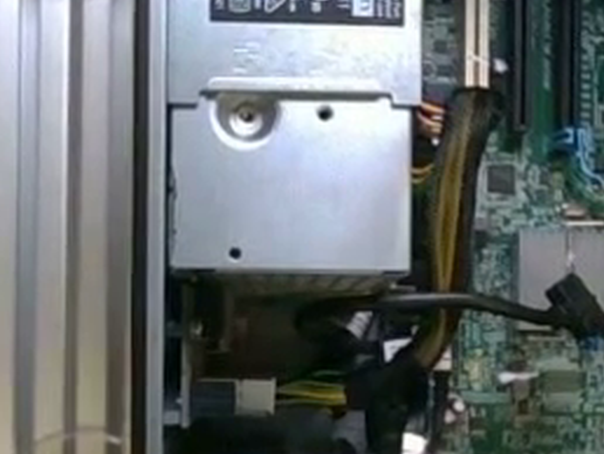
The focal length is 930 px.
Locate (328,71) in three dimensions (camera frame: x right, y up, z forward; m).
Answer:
(0.007, 0.040, 0.248)

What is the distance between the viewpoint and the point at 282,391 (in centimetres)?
31.0

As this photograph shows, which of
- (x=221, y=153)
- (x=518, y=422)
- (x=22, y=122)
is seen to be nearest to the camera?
(x=221, y=153)

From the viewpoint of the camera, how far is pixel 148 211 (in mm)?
238

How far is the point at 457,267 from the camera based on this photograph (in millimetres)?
313

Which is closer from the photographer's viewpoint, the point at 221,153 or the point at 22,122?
the point at 221,153

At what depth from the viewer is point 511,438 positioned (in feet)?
1.26

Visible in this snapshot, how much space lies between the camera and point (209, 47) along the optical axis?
0.25 m

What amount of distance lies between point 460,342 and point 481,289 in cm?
2.5

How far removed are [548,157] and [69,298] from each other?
21.7 centimetres

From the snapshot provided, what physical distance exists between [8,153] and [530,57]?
0.23 metres

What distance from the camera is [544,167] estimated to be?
39.9 cm

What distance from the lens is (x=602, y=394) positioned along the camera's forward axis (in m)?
0.39

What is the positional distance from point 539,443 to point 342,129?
0.659ft

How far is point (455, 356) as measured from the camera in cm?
38.7

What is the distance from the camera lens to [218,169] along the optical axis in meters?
0.24

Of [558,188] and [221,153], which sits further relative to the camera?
[558,188]

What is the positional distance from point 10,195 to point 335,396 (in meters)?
0.18

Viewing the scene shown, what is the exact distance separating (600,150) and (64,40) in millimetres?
238

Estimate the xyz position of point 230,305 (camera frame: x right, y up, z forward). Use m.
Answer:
(-0.022, -0.025, 0.286)

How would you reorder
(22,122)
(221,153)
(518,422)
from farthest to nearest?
(22,122), (518,422), (221,153)

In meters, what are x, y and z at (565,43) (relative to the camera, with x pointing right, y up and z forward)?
(0.111, 0.077, 0.403)
